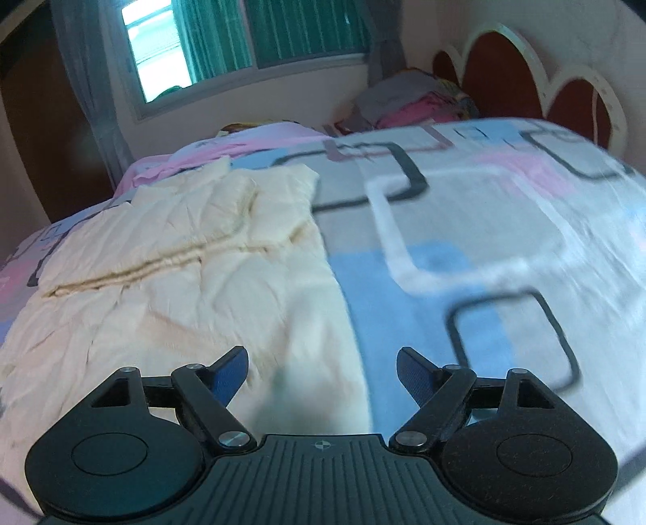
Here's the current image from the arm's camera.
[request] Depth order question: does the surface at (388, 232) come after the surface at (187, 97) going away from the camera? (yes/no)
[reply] no
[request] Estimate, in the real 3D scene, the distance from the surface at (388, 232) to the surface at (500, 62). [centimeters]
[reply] The surface at (388, 232) and the surface at (500, 62) are 131.2 cm apart.
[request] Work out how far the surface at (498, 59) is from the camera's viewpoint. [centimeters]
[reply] The camera is separated from the surface at (498, 59) by 93.0 cm.
